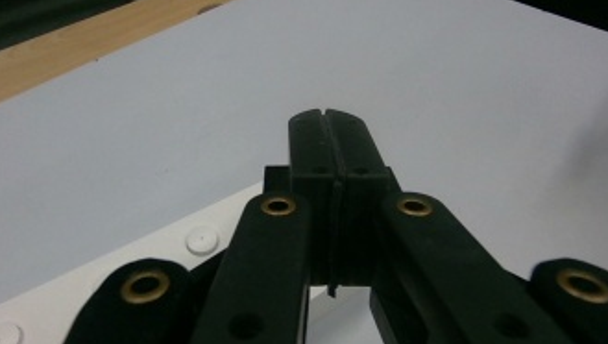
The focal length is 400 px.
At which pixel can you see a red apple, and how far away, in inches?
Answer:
not in the image
Is the point at [566, 280] more than 5 inches from where the picture was taken?
Answer:
no
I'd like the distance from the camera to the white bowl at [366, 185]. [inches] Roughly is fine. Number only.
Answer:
no white bowl in this image
Where in the image do you see any strip, and how far from the camera (in inches)?
Answer:
[56, 304], 6 inches
